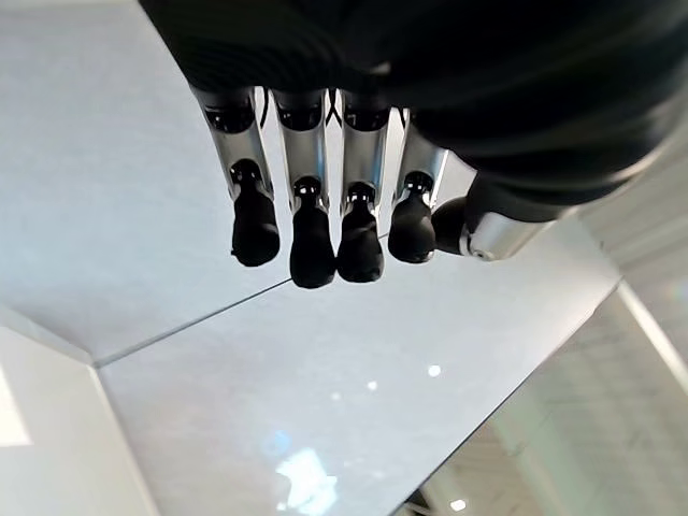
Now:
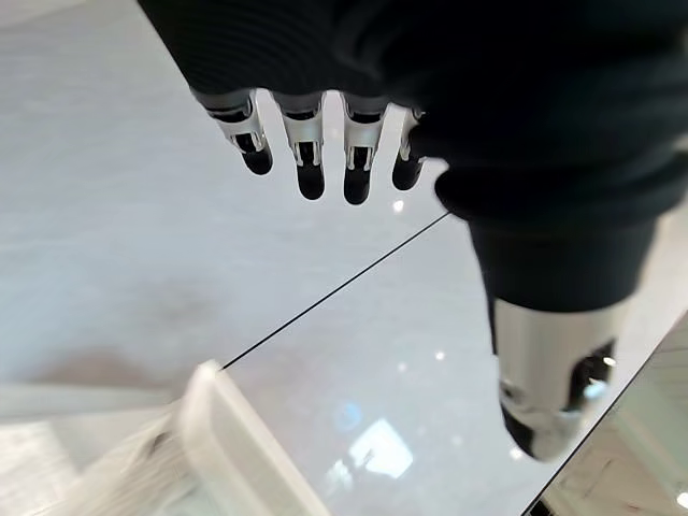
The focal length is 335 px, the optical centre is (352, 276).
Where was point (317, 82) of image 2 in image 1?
on the gripper
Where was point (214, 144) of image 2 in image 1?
[181, 131]
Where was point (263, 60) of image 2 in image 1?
on the gripper
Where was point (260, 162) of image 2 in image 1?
moved
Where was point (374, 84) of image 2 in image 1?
on the gripper
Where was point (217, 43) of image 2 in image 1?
on the gripper
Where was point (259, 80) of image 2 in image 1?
on the gripper
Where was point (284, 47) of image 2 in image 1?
on the gripper
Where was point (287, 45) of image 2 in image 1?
on the gripper
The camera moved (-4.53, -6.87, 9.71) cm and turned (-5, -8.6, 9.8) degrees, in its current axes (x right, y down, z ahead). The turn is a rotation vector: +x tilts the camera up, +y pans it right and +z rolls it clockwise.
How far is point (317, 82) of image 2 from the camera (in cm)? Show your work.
In image 1: it moves with the camera, so can't triangulate
Depth by eye ≈ 6.9 cm
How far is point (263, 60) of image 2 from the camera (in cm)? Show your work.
In image 1: it moves with the camera, so can't triangulate
Depth by eye ≈ 6.6 cm
